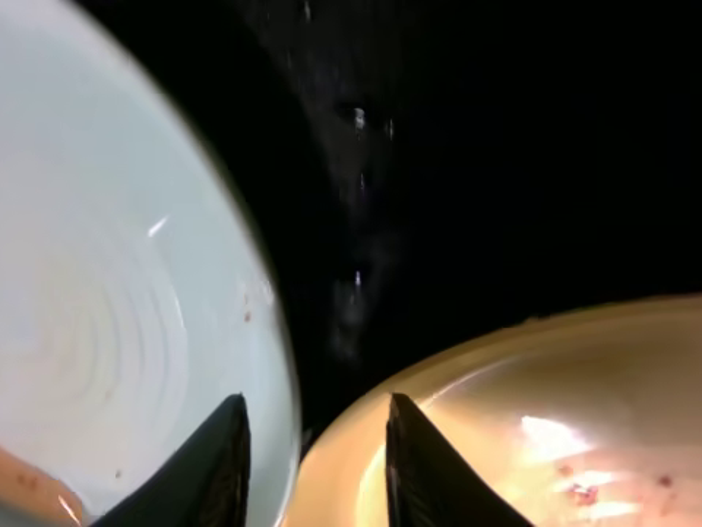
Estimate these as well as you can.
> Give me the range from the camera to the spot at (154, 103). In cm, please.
~9.9 cm.
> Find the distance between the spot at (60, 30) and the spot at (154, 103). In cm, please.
~2.5 cm.
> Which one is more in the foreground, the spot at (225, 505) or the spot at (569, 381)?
The spot at (225, 505).
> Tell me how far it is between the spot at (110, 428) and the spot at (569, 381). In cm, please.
~12.0 cm.
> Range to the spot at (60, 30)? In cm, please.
~9.5 cm.
